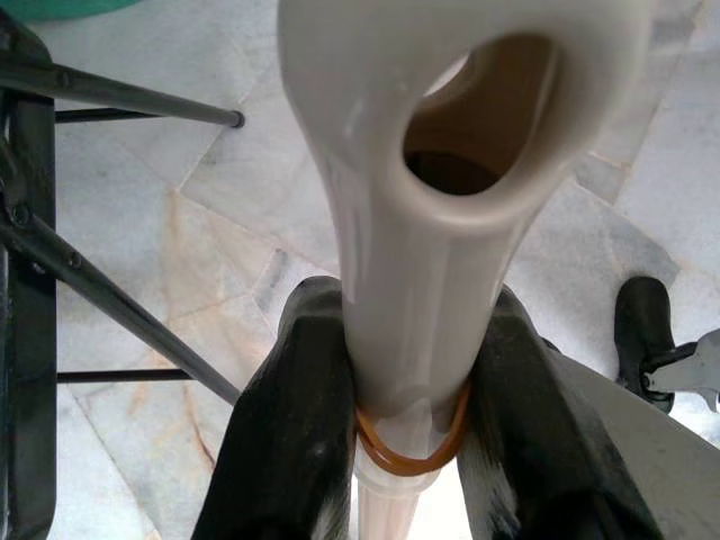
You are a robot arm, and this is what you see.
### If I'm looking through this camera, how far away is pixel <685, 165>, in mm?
approx. 618 mm

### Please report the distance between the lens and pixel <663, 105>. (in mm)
approx. 618 mm

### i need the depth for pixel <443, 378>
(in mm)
approx. 66 mm

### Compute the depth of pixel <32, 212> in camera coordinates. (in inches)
approx. 11.0 in

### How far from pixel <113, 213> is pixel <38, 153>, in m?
approx. 0.433 m

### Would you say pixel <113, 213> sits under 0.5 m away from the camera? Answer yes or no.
no

